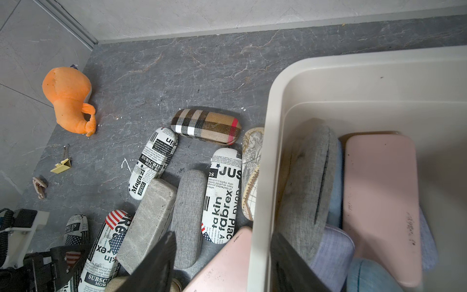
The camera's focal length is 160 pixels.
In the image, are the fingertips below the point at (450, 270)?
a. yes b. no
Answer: b. no
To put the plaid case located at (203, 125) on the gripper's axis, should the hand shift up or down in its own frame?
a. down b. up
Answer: a. down
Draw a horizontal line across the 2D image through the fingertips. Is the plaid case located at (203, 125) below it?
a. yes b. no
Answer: b. no
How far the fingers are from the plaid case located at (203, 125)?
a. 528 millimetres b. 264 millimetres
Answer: b. 264 millimetres
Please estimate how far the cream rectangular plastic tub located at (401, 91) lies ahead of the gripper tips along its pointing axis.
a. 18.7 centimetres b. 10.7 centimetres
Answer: b. 10.7 centimetres
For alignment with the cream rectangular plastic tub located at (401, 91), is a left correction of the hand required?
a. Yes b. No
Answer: b. No
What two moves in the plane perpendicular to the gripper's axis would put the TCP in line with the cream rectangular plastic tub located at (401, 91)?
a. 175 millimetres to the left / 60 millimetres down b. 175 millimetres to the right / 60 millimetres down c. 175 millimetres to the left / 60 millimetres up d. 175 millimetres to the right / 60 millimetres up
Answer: d. 175 millimetres to the right / 60 millimetres up
